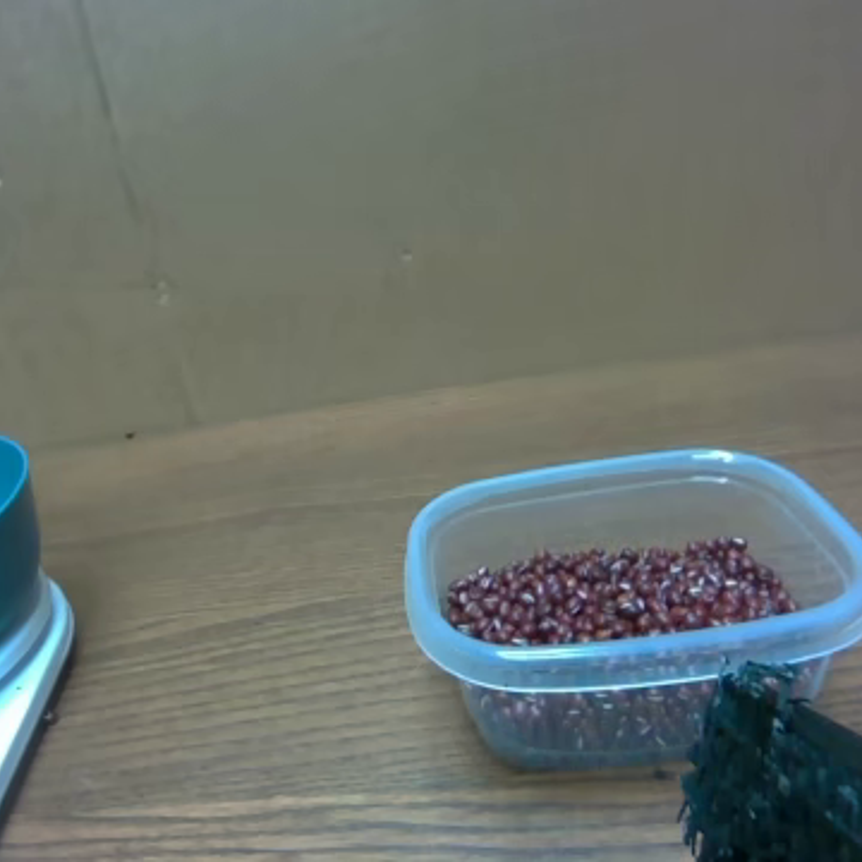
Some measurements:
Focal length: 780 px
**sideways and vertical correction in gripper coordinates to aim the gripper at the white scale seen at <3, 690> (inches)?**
left: 6.0, down: 7.4

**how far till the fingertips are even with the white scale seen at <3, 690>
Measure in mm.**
201

